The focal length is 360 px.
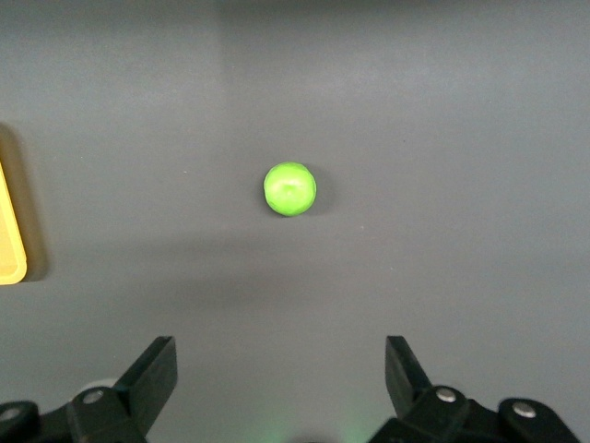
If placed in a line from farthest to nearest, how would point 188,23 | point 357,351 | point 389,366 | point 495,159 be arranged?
point 357,351
point 495,159
point 188,23
point 389,366

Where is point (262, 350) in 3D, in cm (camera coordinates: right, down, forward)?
(-6.3, 22.7, 63.6)

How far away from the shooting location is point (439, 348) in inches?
24.62

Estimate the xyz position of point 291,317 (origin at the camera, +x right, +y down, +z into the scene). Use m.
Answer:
(-0.010, 0.165, 0.619)

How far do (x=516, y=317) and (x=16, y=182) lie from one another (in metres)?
0.86

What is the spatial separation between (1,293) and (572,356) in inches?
39.87

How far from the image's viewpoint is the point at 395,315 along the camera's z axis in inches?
24.11

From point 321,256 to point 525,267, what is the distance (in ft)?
1.11

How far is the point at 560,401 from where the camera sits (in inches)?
25.41

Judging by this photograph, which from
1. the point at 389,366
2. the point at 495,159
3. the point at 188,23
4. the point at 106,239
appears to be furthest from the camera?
the point at 106,239

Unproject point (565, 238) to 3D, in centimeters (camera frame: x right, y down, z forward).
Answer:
(43.4, 2.5, 57.1)

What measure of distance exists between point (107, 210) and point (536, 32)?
27.59 inches

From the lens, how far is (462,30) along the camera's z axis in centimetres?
50.3

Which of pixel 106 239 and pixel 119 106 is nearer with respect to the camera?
pixel 119 106

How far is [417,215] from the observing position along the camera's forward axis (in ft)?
1.87

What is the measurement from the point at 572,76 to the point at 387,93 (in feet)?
0.88

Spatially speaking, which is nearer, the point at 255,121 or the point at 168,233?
the point at 255,121

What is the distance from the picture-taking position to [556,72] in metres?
0.51

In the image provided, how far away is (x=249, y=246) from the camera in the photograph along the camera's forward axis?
58.9 centimetres

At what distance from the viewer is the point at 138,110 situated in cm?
54.0

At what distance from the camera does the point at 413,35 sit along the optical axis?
50.6 cm

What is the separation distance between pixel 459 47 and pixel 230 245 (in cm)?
45.6

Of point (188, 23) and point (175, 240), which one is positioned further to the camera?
point (175, 240)
